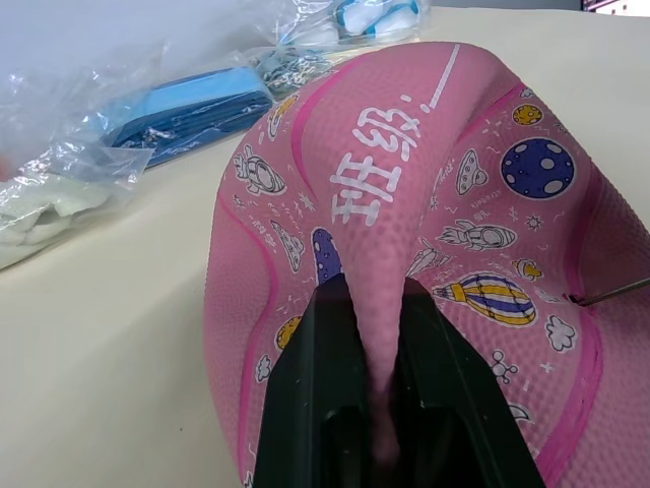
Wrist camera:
[request] Camera distance of the point at (246, 364)? No need to be exact.
[reply] It's 120 mm away.
[request] Tell me by how much the point at (179, 155) is farther from the camera than the point at (596, 311). No need to be exact.
[reply] 306 mm more distance.
[request] What's the spatial distance between the point at (451, 309) and the point at (179, 155)? No need to be exact.
[reply] Estimated: 391 mm.
